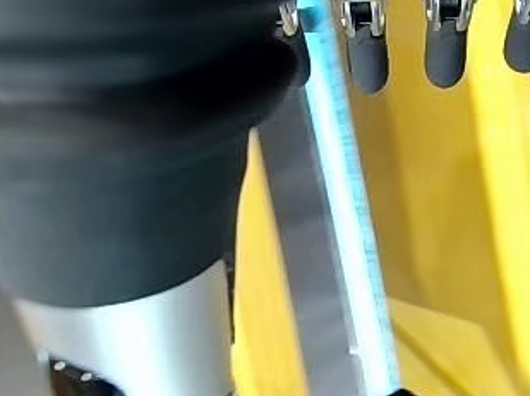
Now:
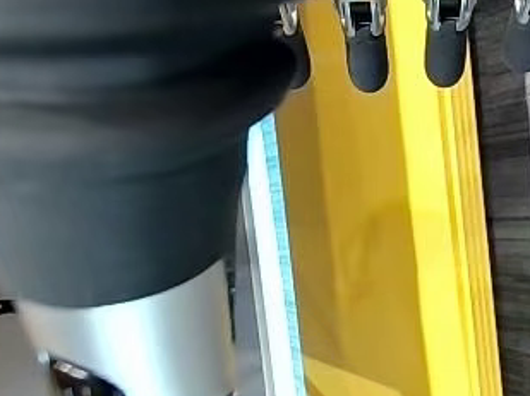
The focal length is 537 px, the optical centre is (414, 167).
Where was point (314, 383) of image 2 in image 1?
[400, 323]
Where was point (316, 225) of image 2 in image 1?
[389, 173]
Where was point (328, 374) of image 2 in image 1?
[412, 315]
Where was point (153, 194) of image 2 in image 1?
on the gripper
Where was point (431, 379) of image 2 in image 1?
[513, 315]
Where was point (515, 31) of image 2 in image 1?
on the gripper
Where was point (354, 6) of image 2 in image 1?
on the gripper
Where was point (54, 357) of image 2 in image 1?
on the gripper
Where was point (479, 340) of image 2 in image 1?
out of view
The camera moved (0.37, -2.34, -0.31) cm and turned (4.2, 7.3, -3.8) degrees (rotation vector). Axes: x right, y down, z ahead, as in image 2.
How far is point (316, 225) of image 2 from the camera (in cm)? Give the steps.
Match in image 1: (389, 173)
Lens distortion: small
Corrected for the turn = (389, 173) rotated by (-4.2, -7.3, 3.8) degrees = (318, 209)
Shift in y = 209 - 225 = -16 px
Pixels from centre = 209 - 167 = 42 px
Depth = (focal length * move down - pixels from centre * move ahead) / shift = (537 * (-2.34) - 42 * (-0.31)) / (-16) = (-1256.58 - (-13.02)) / (-16) = -1243.56 / (-16) = 77.7 cm
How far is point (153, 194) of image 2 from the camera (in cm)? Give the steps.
Match in image 1: it moves with the camera, so can't triangulate
Depth ~ 6.1 cm
